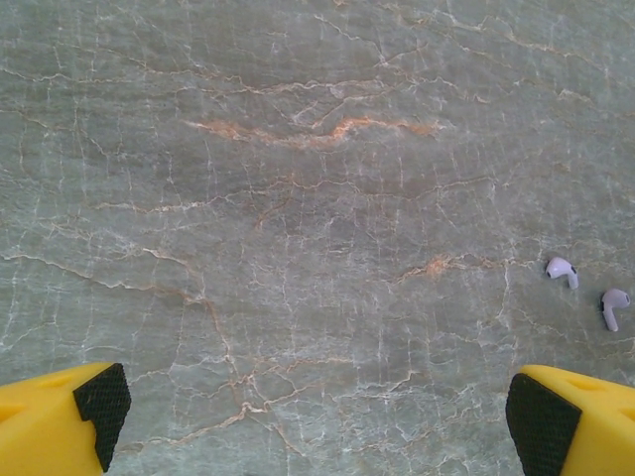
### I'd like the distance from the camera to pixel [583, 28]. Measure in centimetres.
35.6 centimeters.

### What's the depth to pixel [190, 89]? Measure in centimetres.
23.4 centimeters.

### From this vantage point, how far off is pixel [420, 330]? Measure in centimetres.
25.7 centimeters.

